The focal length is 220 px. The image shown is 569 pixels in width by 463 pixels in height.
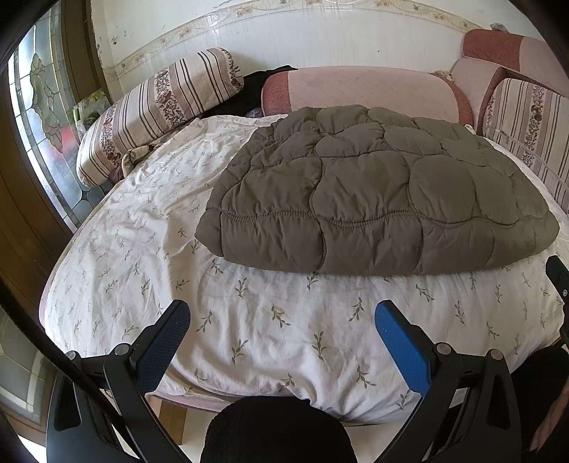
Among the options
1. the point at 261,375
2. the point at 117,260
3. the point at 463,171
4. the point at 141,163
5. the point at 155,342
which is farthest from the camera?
the point at 141,163

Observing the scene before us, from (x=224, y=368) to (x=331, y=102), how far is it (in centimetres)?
71.4

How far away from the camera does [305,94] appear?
0.595 m

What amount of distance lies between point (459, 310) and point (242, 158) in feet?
1.107

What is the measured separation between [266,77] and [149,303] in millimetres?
846

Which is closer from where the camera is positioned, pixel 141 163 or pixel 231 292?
pixel 231 292

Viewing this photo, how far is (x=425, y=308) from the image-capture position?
0.177 m

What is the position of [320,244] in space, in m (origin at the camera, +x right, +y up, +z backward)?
(0.032, -0.005, -0.191)

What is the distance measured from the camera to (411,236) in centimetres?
17.4

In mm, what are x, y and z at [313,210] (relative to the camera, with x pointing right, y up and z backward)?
(27, 25, -197)

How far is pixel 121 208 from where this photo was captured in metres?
0.431

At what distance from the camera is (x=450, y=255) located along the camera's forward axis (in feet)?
0.557

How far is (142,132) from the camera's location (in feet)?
1.943

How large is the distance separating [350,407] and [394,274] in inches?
5.25

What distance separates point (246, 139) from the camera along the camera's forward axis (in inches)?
23.30

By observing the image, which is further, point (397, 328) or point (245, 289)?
point (245, 289)

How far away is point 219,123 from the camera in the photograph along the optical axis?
0.663 metres
